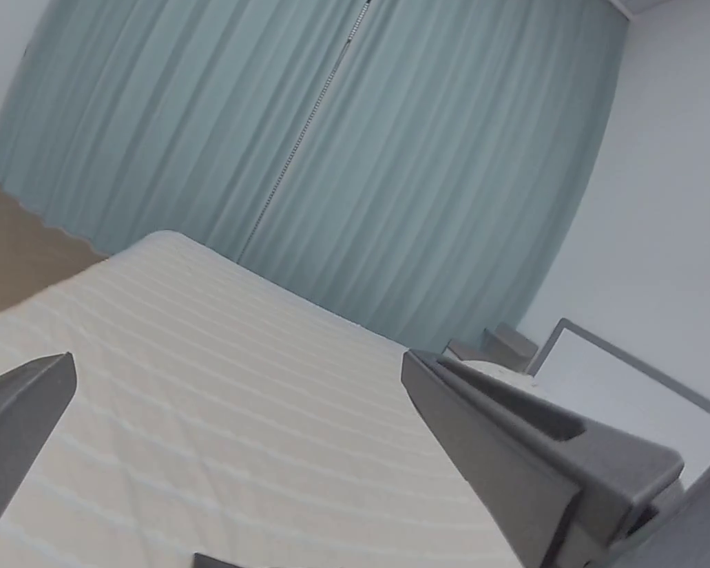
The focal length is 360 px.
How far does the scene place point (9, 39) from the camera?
944 mm

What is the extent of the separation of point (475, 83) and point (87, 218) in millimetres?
2228

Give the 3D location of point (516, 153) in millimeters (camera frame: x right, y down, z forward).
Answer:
(937, -671, 1935)

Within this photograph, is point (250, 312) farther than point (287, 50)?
No

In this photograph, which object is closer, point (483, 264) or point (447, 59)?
point (447, 59)

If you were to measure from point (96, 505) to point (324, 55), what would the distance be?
1837 millimetres

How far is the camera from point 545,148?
197.6 centimetres

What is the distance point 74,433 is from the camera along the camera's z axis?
37.6 centimetres

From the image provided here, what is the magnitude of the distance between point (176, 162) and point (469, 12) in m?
1.797

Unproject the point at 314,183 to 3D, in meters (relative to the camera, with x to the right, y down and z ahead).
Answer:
(-0.188, -0.489, 1.720)

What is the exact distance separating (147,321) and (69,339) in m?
0.219

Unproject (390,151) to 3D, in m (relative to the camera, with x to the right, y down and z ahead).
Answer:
(0.202, -0.649, 1.761)

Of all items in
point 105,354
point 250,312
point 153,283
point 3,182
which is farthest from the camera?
point 3,182

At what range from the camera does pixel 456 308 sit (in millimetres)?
2132

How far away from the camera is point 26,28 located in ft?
3.289

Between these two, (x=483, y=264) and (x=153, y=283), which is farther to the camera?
(x=483, y=264)

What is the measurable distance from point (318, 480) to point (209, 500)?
0.726 ft

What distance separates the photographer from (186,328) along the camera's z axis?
796mm

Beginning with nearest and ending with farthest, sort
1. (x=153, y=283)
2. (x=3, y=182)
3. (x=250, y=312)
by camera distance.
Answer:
(x=153, y=283) < (x=250, y=312) < (x=3, y=182)

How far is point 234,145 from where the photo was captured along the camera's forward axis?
156.5 centimetres

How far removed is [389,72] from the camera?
1.633m

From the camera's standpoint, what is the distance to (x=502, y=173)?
1.950 m

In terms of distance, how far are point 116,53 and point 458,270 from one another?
2.195 m
